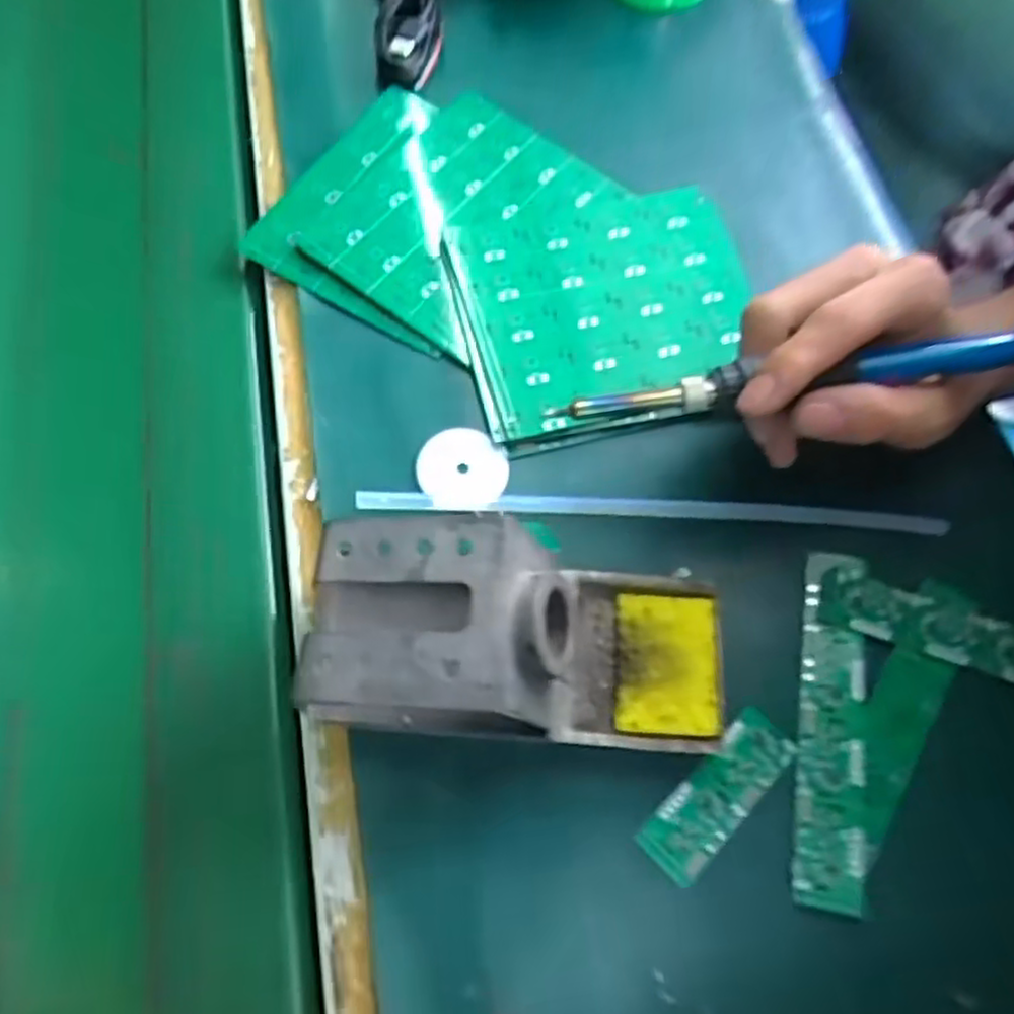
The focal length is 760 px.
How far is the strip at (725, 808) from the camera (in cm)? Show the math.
Endpoints: (778, 730), (657, 865)
Physical size ≈ 7.2 cm
Apparent size = √((778 - 657)² + (865 - 730)²) = 181 px
Distance = focal length · physical size / apparent size = 760 · 7.2 / 181 = 30.2 cm
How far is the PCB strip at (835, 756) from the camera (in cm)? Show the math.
Endpoints: (830, 554), (828, 912)
Physical size ≈ 14.8 cm
Apparent size = √((830 - 828)² + (912 - 554)²) = 358 px
Distance = focal length · physical size / apparent size = 760 · 14.8 / 358 = 31.4 cm
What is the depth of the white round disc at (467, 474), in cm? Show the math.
Endpoints: (414, 469), (509, 469)
Physical size ≈ 4.4 cm
Apparent size = 509 - 414 = 95 px
Distance = focal length · physical size / apparent size = 760 · 4.4 / 95 = 35.2 cm
